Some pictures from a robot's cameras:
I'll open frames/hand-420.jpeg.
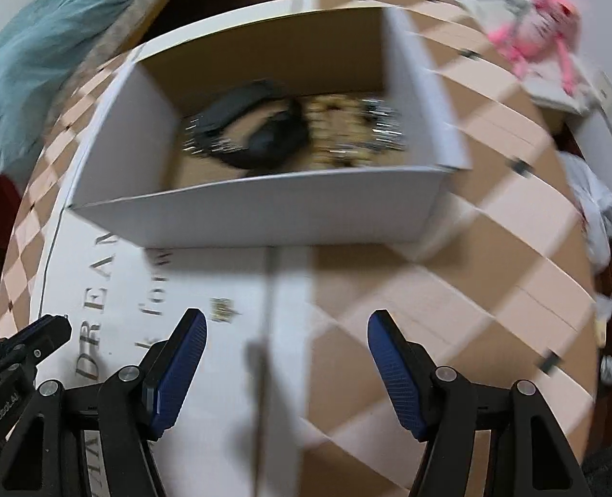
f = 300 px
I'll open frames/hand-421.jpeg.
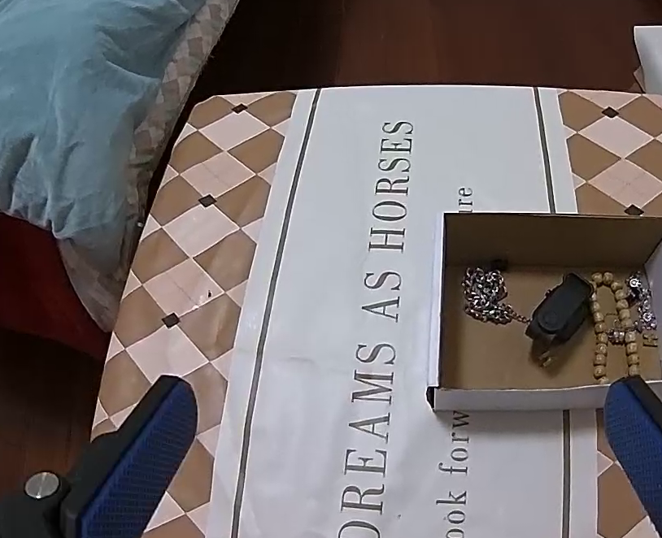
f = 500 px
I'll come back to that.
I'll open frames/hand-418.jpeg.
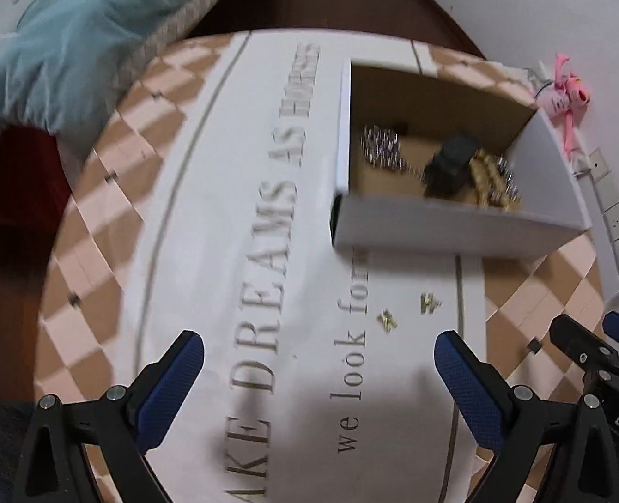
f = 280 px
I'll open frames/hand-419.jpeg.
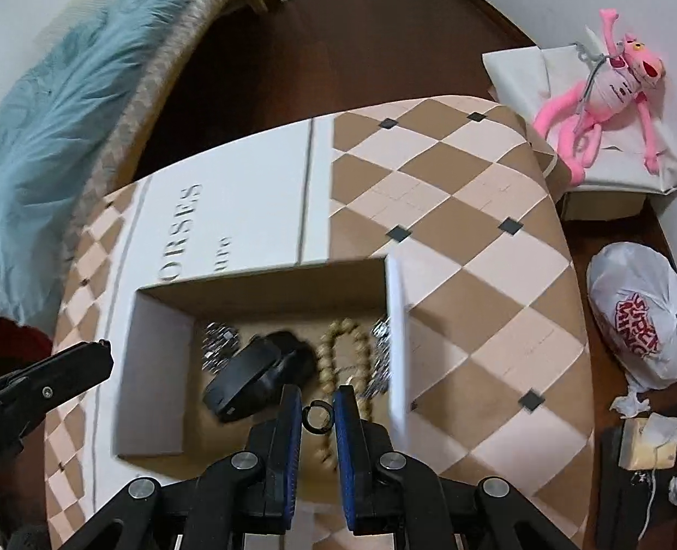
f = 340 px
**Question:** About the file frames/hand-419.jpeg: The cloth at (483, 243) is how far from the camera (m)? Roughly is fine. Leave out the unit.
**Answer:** 0.22

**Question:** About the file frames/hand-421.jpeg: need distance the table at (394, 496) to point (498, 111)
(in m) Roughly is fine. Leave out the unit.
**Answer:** 0.35

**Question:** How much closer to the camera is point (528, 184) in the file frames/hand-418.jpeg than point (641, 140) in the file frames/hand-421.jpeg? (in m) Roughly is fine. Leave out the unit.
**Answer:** 0.21

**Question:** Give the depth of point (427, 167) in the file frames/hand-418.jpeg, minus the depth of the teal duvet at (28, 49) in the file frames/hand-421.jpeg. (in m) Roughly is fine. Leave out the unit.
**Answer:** -0.20

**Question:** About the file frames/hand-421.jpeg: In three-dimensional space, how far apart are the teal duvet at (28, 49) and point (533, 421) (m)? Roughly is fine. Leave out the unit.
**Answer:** 0.56

